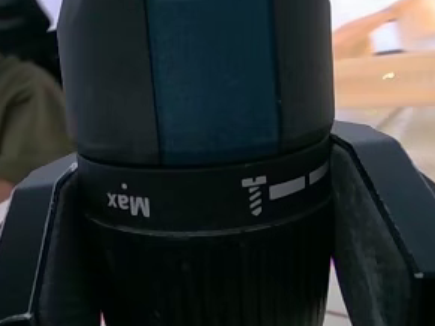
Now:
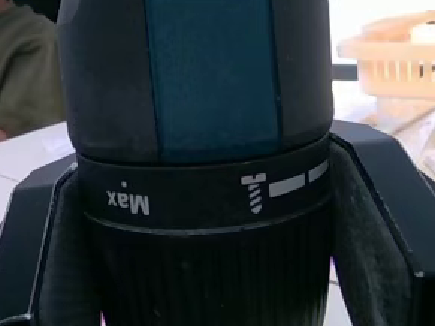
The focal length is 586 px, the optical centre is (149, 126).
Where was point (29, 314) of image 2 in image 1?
on the gripper
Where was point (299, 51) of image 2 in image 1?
on the gripper
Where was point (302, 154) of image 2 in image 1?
on the gripper
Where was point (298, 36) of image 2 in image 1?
on the gripper
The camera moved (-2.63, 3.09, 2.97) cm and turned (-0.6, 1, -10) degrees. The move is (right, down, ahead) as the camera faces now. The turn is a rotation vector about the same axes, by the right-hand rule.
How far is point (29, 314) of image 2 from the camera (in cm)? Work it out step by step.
In image 1: it moves with the camera, so can't triangulate
Depth ≈ 6.1 cm
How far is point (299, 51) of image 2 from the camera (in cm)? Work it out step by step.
In image 1: it moves with the camera, so can't triangulate
Depth ≈ 7.2 cm
